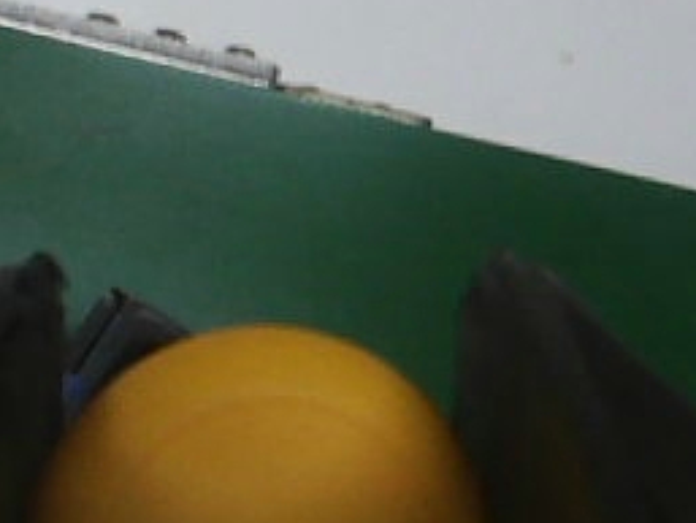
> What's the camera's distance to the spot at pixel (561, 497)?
10.1 cm
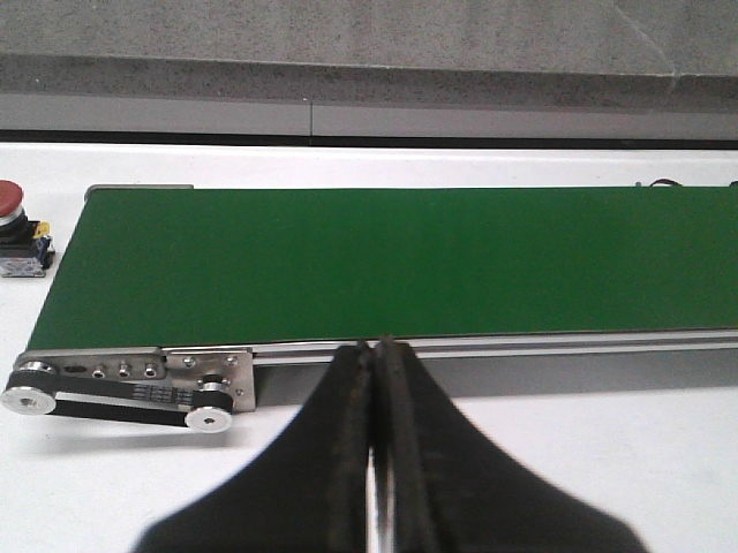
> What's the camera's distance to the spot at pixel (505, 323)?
36.5 cm
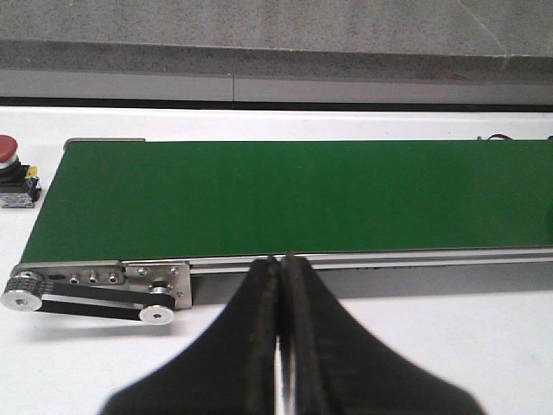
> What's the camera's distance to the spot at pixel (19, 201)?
44.3 cm
